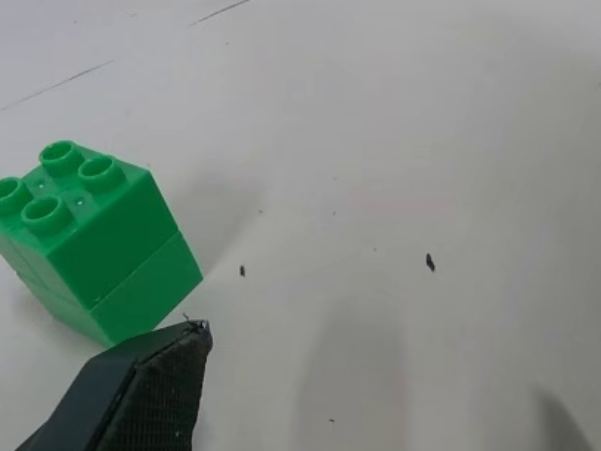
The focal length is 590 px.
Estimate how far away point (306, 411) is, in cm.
12.9
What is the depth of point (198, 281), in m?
0.159
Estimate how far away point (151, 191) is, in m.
0.133
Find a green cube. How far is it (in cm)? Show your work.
Location: (86, 240)
Opposite edges: (37, 166), (160, 318)
Apparent size = sqrt((160 - 37)^2 + (318 - 166)^2) = 196 px
True size ≈ 4.5 cm
Depth = focal length * true size / apparent size = 590 * 4.5 / 196 = 13.5 cm
